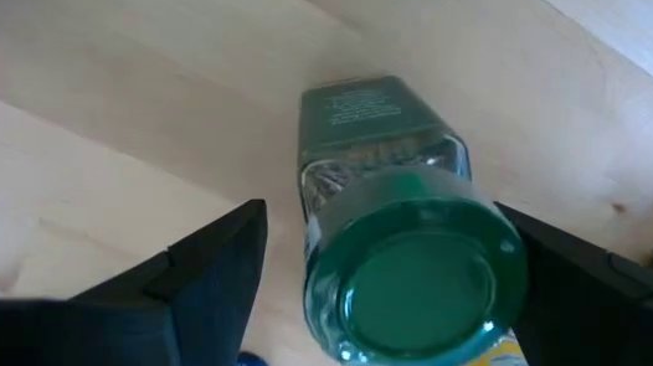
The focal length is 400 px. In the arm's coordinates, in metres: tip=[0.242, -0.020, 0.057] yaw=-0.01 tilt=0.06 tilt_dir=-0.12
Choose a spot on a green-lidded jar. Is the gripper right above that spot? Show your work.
Green-lidded jar: pixel (406, 238)
Spot straight below the gripper: (378, 219)
Gap right in the picture ≈ 0.000 m
Gap up in the picture ≈ 0.016 m, after correcting for the viewing angle (in raw pixels, the point is below the landing spot)
Picture right, in the arm's axes = (cos(yaw), sin(yaw)) = (cos(-0.01), sin(-0.01)) = (1.000, -0.010)
Picture up, in the arm's axes = (-sin(yaw), cos(yaw)) = (0.010, 1.000)
Move = gap right · picture right + gap up · picture up = 0.000 · (1.000, -0.010) + 0.016 · (0.010, 1.000) = (0.000, 0.016) m
Target = tip + move = (0.242, -0.020) + (0.000, 0.016) = (0.242, -0.004) m
Distance to move = √(0.000² + 0.016²) = 0.016 m
Lined up (within 0.02 m)? 0.016 < 0.02, so yes
